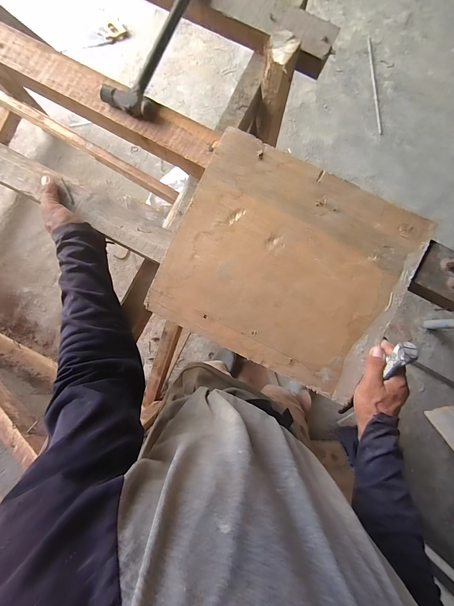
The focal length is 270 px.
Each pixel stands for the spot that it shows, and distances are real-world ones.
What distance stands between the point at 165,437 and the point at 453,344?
163.5 cm

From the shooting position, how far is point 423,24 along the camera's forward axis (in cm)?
151.3

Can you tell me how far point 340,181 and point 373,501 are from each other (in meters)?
0.475

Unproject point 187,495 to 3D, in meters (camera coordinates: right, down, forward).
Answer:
(-0.033, 0.161, 0.230)

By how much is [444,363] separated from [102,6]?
2686 mm

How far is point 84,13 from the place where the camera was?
5.326 feet

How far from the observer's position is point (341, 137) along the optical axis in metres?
1.471

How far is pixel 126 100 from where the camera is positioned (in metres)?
0.446

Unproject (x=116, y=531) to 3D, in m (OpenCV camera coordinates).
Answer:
(-0.074, 0.154, 0.185)

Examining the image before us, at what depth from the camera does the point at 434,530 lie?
121.3 cm

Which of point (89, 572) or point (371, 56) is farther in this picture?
point (371, 56)

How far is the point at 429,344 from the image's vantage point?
1.417 meters

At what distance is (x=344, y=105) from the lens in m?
1.491

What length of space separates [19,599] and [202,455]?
185mm

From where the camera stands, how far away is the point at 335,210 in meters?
0.452

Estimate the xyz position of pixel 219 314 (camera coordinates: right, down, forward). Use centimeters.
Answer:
(-1.2, 1.9, 44.4)

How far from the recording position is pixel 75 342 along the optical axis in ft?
1.217

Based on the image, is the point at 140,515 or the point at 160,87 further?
the point at 160,87

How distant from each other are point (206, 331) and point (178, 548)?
285mm

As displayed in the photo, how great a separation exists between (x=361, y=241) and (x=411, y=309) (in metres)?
1.225

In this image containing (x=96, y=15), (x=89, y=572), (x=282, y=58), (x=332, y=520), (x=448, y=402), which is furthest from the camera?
(x=96, y=15)

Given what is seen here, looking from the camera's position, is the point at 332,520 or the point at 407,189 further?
the point at 407,189

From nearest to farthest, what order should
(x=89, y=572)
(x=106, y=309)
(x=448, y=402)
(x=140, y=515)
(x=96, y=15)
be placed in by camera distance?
(x=89, y=572) < (x=140, y=515) < (x=106, y=309) < (x=448, y=402) < (x=96, y=15)
